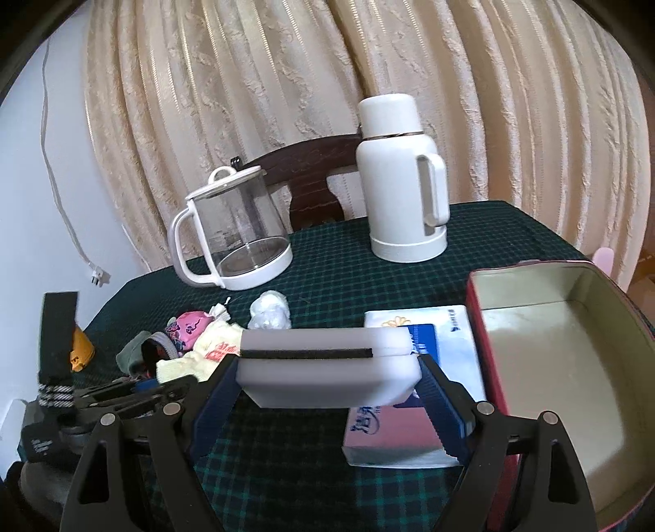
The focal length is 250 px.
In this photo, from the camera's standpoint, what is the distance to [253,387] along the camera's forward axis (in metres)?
0.106

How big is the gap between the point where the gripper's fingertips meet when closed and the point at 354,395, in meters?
0.025

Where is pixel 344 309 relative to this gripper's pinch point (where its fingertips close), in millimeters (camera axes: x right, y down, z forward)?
(18, -11, 177)

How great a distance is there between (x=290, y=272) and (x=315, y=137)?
1.413ft

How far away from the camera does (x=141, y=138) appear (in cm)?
47.7

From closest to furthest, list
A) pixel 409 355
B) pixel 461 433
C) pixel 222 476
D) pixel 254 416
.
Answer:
pixel 461 433 < pixel 409 355 < pixel 222 476 < pixel 254 416

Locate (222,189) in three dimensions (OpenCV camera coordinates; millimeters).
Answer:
(-155, -144, 325)

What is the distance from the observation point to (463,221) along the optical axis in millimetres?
434

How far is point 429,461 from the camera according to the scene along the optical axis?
0.123 m

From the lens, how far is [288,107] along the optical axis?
0.551 m

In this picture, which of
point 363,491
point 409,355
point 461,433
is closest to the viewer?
point 461,433

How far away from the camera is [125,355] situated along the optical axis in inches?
10.32

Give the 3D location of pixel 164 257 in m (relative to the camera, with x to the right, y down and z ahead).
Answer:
(-0.573, -0.108, 0.743)

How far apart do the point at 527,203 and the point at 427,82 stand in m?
0.449

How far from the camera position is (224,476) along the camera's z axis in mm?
154

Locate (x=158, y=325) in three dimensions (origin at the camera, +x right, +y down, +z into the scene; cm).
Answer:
(-31.0, 6.8, 37.9)

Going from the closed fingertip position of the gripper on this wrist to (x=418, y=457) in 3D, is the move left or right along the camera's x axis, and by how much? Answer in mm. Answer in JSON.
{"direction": "right", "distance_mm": 53}

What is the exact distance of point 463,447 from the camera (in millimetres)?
58

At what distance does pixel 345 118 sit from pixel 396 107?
1.235ft

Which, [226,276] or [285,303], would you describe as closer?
[285,303]

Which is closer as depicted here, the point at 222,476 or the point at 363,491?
the point at 363,491

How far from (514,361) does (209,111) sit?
86.4 centimetres

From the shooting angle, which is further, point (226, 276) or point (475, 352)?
point (226, 276)

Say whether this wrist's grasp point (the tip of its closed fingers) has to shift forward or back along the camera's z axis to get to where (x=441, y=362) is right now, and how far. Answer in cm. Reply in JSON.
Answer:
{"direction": "forward", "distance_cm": 2.2}

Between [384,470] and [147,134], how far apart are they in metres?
0.879

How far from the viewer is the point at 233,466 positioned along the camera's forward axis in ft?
0.531

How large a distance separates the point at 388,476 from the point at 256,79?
793mm
